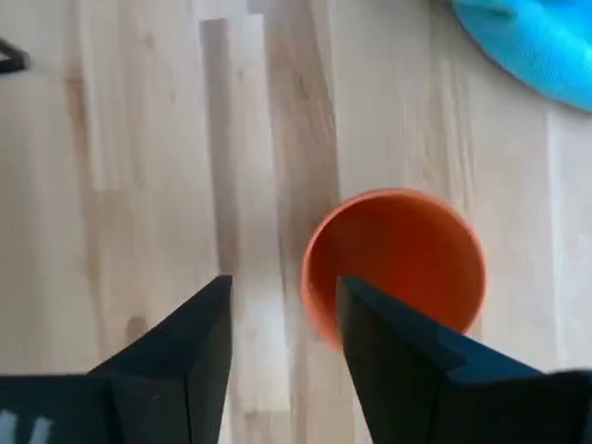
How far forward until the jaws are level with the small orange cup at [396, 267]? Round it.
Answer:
roughly 13cm
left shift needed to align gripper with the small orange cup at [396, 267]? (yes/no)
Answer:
no
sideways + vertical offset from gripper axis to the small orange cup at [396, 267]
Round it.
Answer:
8cm to the right and 6cm down
